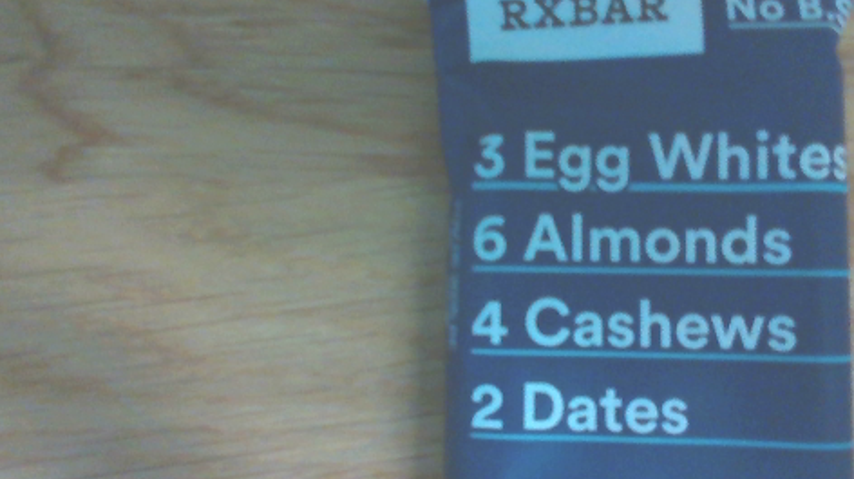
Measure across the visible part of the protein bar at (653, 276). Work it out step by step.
Physical span ~ 5.9 cm
Edges: (449, 276), (849, 276)
Span in the image = 849 - 449 = 400 px
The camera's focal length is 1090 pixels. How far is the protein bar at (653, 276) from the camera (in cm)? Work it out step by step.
Depth = focal length * physical span / span in the image = 1090 * 5.9 / 400 = 16.1 cm
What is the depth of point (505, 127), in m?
0.17
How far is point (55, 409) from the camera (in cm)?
17.4
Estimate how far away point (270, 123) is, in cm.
17.6
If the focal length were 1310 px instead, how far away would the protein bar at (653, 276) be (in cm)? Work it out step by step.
Depth = focal length * physical span / span in the image = 1310 * 5.9 / 400 = 19.3 cm
